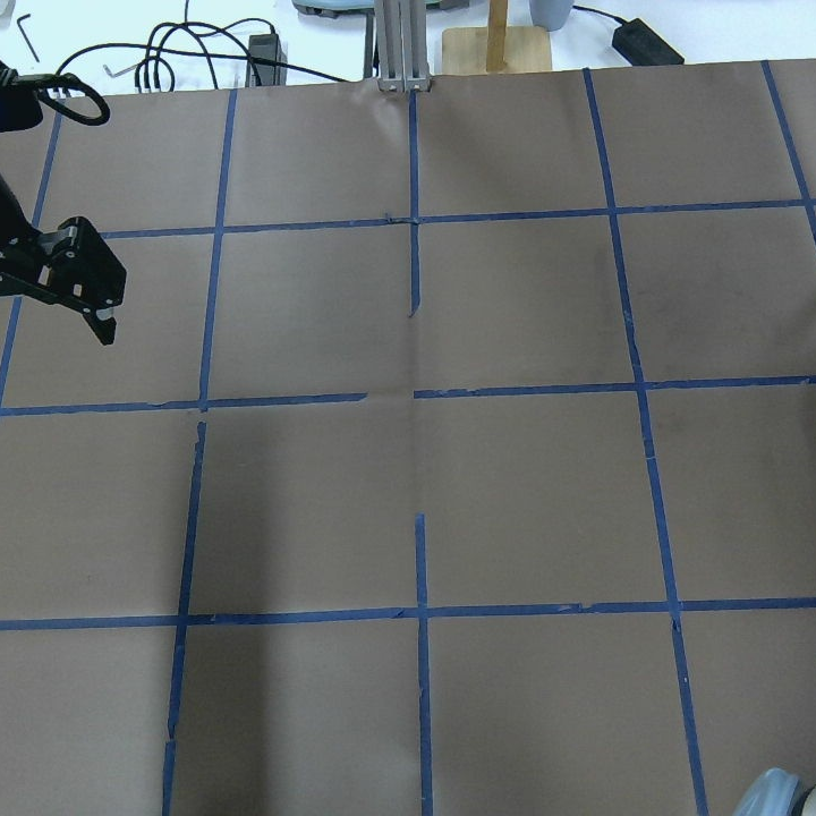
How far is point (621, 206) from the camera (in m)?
0.978
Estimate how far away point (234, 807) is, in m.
0.721
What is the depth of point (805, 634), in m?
0.761
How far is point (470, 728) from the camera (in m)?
0.738
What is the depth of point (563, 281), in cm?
93.5
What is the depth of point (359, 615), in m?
0.785
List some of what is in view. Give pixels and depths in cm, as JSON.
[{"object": "black power adapter", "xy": [640, 45], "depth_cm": 115.7}, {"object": "wooden mug tree stand", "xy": [498, 47], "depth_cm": 114.2}, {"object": "aluminium frame post", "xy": [400, 26], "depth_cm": 97.2}]
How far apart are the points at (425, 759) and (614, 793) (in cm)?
17.2
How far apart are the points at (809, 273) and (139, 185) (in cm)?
83.5
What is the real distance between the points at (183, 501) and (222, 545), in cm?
6.8
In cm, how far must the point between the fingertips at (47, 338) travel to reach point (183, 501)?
31.3
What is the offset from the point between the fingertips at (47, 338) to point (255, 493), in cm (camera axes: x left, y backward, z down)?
-10.1, -27.2, 14.2
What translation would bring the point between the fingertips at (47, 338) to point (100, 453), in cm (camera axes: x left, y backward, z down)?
7.5, -30.0, 10.1
